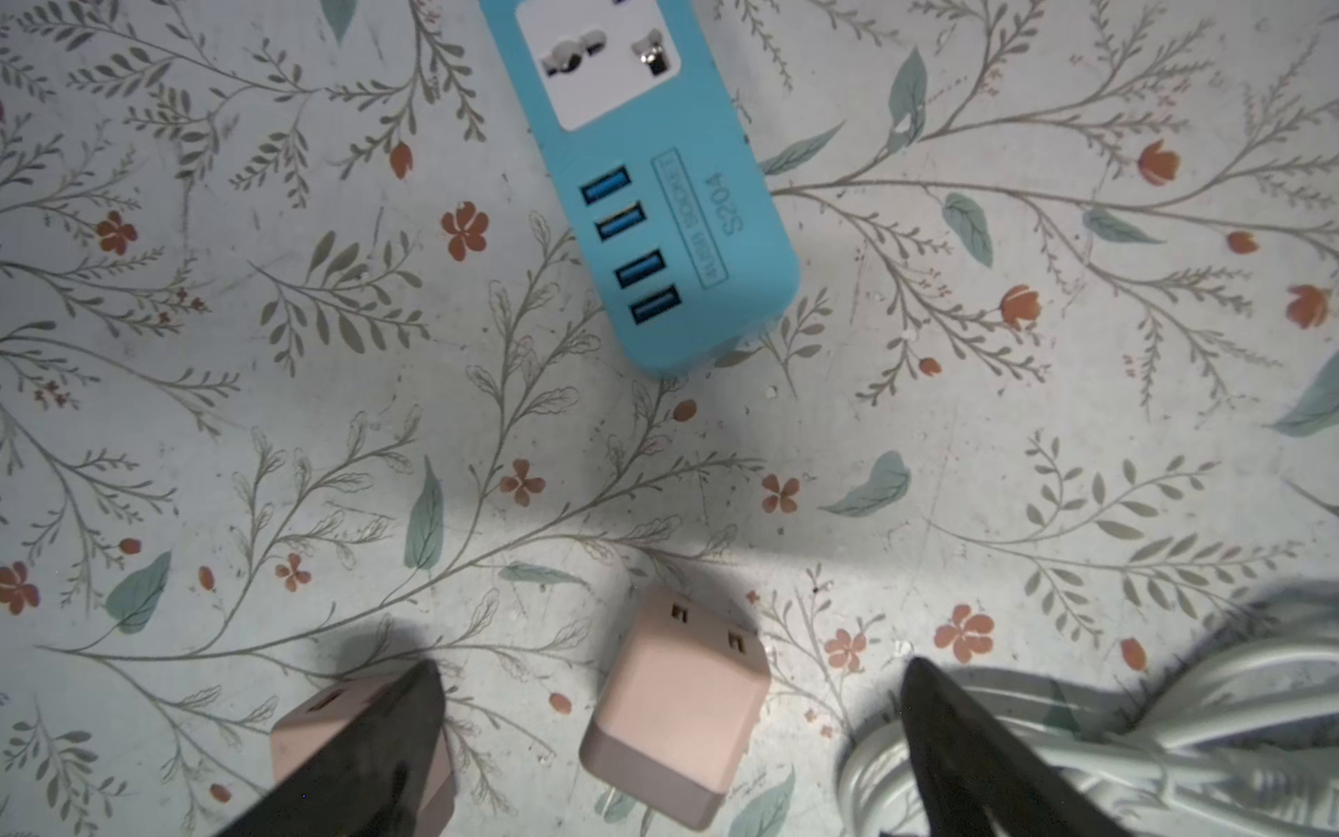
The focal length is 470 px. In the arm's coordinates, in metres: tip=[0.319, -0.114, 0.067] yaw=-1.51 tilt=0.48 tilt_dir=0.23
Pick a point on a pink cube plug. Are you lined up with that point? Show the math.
Pink cube plug: pixel (678, 713)
Spot straight below the gripper: (677, 615)
Offset right in the picture ≈ 0.000 m
Offset up in the picture ≈ -0.023 m
Picture right, in the arm's axes = (cos(yaw), sin(yaw)) = (cos(-1.51), sin(-1.51)) = (0.061, -0.998)
Picture up, in the arm's axes = (-sin(yaw), cos(yaw)) = (0.998, 0.061)
Move = offset right × picture right + offset up × picture up = 0.000 × (0.061, -0.998) + (-0.023) × (0.998, 0.061) = (-0.023, -0.001) m
Target = tip + move = (0.319, -0.114) + (-0.023, -0.001) = (0.296, -0.115) m
Distance to move = √((-0.023)² + (-0.001)²) = 0.023 m
Lined up (within 0.02 m)? 0.023 ≥ 0.02, so no
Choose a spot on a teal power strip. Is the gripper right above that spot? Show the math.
Teal power strip: pixel (653, 217)
Spot straight below the gripper: (677, 615)
Offset right in the picture ≈ -0.005 m
Offset up in the picture ≈ 0.098 m
Picture right, in the arm's axes = (cos(yaw), sin(yaw)) = (cos(-1.51), sin(-1.51)) = (0.061, -0.998)
Picture up, in the arm's axes = (-sin(yaw), cos(yaw)) = (0.998, 0.061)
Move = offset right × picture right + offset up × picture up = -0.005 × (0.061, -0.998) + 0.098 × (0.998, 0.061) = (0.097, 0.011) m
Target = tip + move = (0.319, -0.114) + (0.097, 0.011) = (0.416, -0.103) m
Distance to move = √(0.097² + 0.011²) = 0.098 m
Lined up (within 0.02 m)? 0.098 ≥ 0.02, so no
